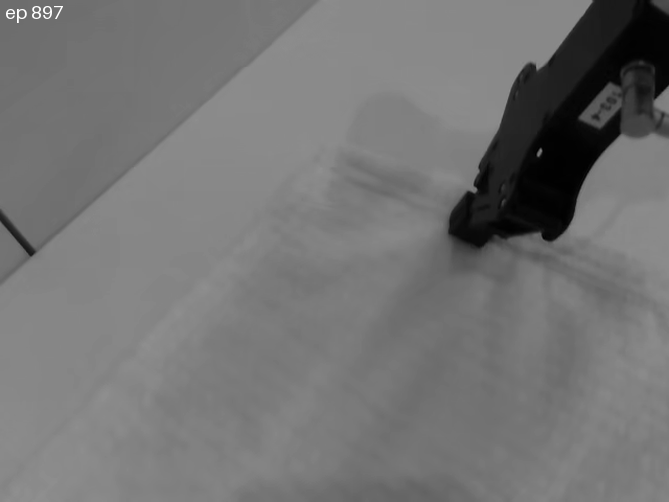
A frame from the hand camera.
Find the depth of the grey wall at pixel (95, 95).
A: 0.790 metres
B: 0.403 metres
B
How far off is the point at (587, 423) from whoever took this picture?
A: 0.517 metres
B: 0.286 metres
B
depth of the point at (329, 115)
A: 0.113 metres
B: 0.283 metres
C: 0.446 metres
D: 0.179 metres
C
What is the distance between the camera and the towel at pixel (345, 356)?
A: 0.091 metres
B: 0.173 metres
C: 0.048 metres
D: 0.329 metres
D
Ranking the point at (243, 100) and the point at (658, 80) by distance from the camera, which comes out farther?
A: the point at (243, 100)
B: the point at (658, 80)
A
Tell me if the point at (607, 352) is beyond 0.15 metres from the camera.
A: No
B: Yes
B
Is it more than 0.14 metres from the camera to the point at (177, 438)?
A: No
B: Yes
B
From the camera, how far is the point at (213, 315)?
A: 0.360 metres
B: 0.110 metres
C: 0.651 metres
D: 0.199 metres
A
